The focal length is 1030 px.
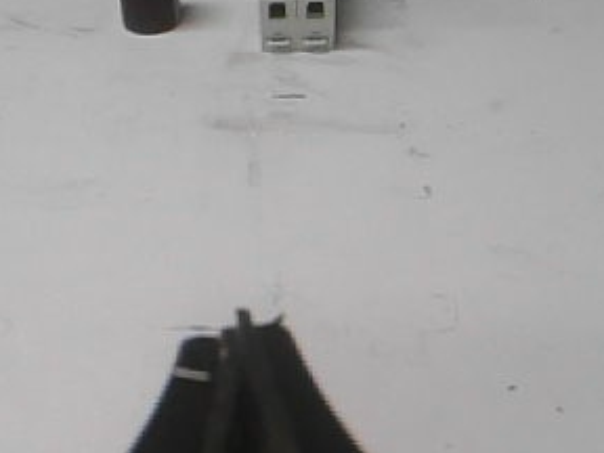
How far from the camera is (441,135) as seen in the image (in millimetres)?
432

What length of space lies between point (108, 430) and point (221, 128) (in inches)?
6.47

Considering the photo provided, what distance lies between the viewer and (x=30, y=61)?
1.585 ft

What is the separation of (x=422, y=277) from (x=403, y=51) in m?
0.159

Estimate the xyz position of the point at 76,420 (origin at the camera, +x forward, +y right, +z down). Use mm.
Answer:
(314, -68, 58)

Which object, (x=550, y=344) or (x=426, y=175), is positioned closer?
(x=550, y=344)

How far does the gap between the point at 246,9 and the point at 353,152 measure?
13.6 cm

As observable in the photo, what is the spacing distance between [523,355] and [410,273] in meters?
0.049

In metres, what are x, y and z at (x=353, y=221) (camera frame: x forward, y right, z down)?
(0.388, 0.019, -0.002)

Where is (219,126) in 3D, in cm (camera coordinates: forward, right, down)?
(43.8, -3.5, -4.2)

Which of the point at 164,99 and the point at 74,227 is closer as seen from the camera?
the point at 74,227

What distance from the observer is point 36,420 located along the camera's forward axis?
31.4 centimetres

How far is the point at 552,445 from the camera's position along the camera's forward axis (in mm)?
309

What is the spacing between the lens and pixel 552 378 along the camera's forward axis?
0.328 m

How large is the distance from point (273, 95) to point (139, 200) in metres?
0.092

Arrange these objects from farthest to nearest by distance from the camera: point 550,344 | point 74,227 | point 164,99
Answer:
1. point 164,99
2. point 74,227
3. point 550,344

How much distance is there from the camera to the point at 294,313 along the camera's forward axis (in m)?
0.350

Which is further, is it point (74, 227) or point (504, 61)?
point (504, 61)

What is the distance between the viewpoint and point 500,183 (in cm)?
40.6

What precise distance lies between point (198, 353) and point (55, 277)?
0.264 metres

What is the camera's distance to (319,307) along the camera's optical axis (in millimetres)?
353

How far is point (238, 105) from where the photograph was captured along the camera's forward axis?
0.451 m

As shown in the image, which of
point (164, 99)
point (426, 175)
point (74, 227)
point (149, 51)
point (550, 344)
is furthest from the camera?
point (149, 51)
